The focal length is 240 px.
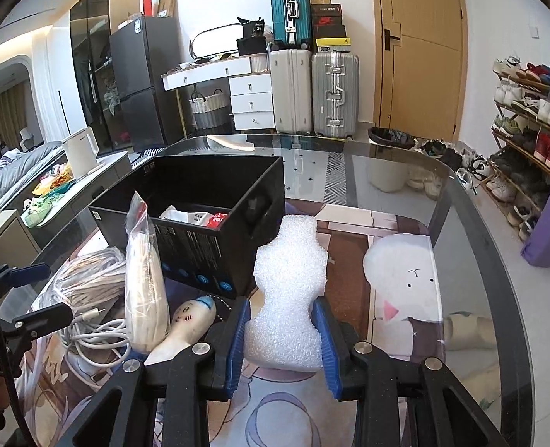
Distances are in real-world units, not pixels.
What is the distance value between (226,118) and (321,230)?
6.672ft

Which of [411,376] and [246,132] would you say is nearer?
[411,376]

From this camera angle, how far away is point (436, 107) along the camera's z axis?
171.1 centimetres

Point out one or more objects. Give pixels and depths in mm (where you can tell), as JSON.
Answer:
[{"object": "shoe rack", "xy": [533, 105]}, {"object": "black box", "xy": [200, 206], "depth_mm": 295}, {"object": "printed mat", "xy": [405, 287], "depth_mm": 178}, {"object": "small white plush", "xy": [185, 330], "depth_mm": 132}, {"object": "glass table", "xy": [475, 218]}, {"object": "white dresser", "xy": [246, 90], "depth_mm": 1680}]

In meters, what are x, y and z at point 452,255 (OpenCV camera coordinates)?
(0.191, 0.030, 0.201)

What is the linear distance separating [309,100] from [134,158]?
5.687 ft

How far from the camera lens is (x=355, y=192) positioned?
32.9cm

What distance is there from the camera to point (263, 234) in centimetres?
20.4

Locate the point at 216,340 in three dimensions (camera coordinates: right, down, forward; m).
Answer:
(-0.023, 0.045, 0.082)

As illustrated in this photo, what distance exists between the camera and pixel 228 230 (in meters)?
0.148

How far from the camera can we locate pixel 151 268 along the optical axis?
131 mm

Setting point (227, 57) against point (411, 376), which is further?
point (227, 57)

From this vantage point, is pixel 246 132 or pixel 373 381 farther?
pixel 246 132

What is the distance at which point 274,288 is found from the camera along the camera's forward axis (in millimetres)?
115

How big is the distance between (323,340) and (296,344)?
1.4 centimetres

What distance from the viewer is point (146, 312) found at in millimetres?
116

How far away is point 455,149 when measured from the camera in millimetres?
1551

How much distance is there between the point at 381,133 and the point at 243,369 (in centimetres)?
128.0
